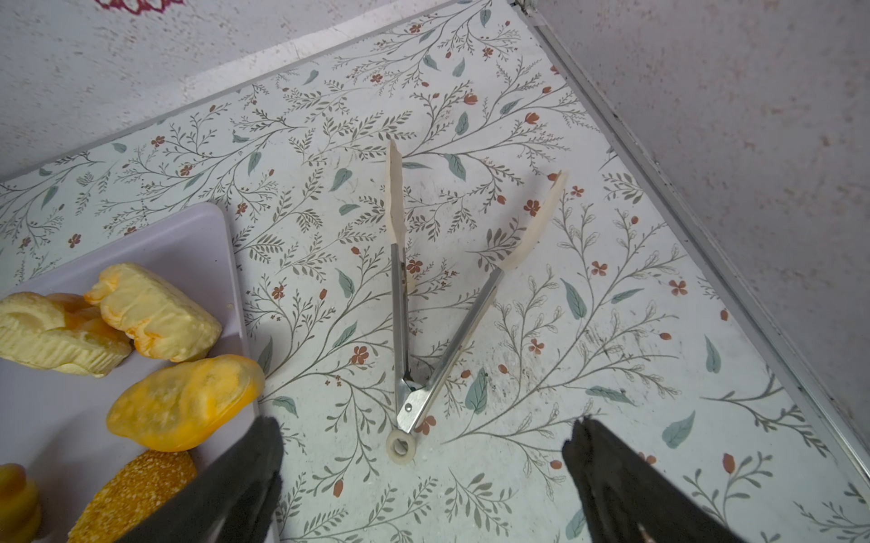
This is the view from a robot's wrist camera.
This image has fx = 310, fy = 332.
Question: Distance from the end of the fingers to the round crumbly bun near (158, 473), please. I need it in centimetres.
Answer: 26.1

Question: Would you say the lilac tray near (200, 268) is less than 60 cm from the gripper's fingertips?
Answer: Yes.

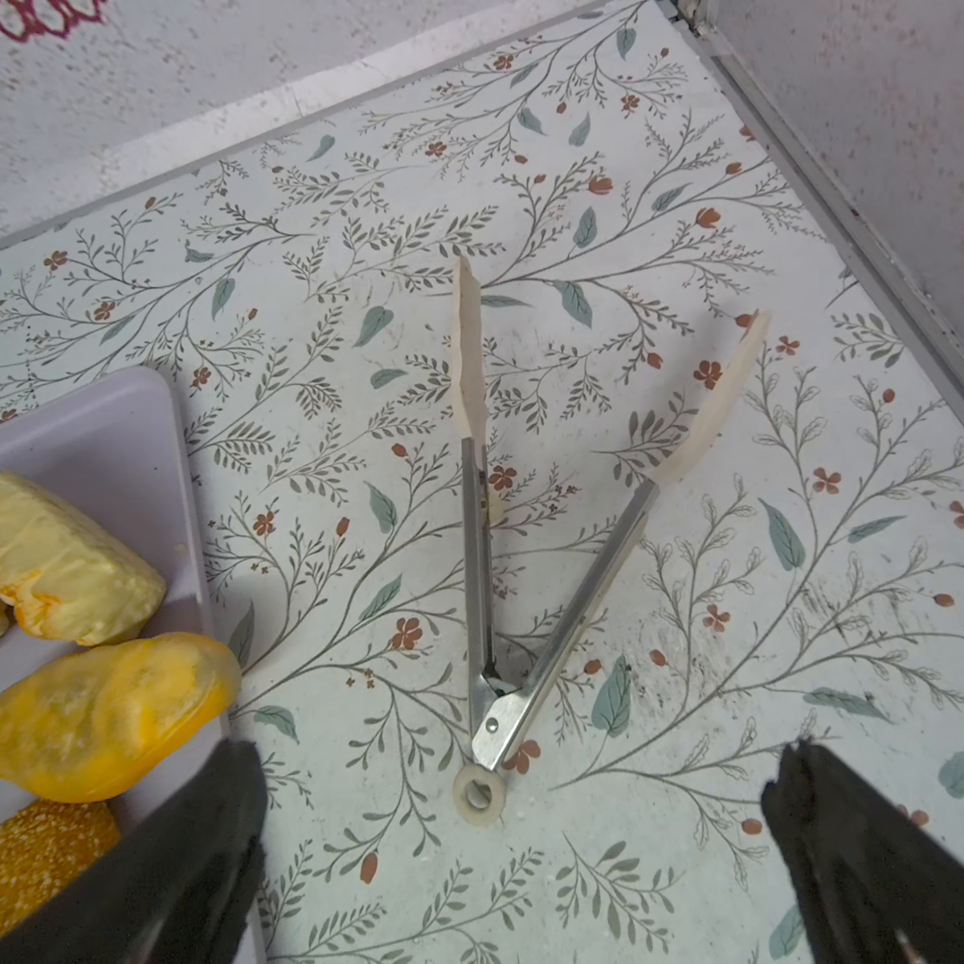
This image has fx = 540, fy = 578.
Question: Distance from the end of the fingers to the round crumbly bun near (51, 841), please. I need it in centimetres.
Answer: 26.3

